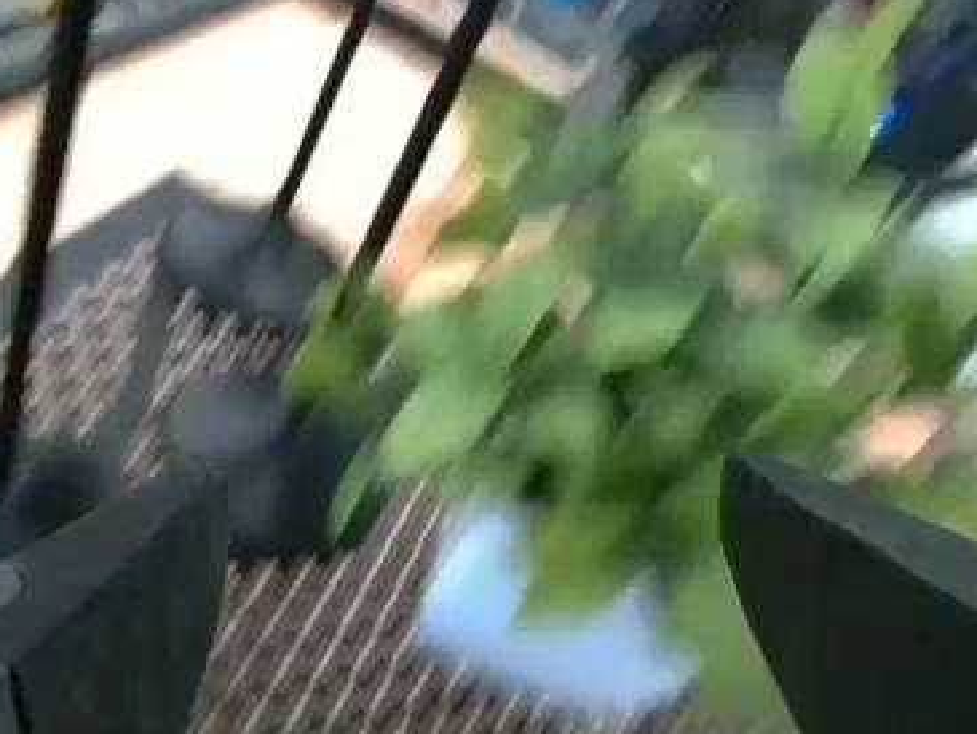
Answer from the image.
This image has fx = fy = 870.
In which lateral direction, left or right, does the green plant @ (667, 338) sit relative to the gripper?
right

If I'm looking through this camera, how far away is the green plant @ (667, 338)?
roughly 138 mm

